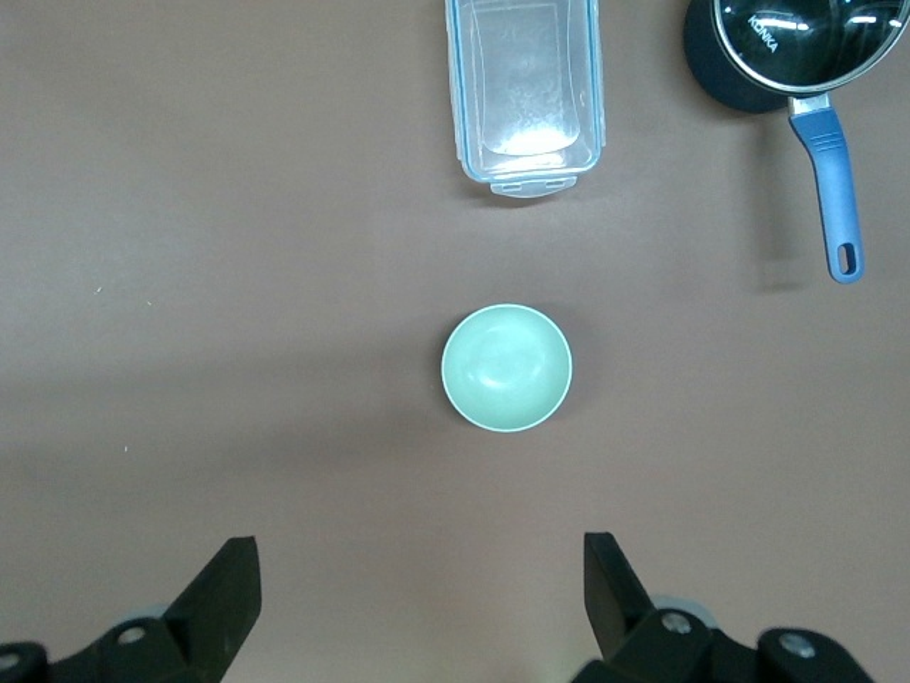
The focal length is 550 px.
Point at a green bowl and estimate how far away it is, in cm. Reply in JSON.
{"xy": [506, 356], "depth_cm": 61.5}
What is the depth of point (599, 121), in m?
0.52
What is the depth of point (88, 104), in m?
0.59
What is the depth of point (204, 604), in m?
0.12
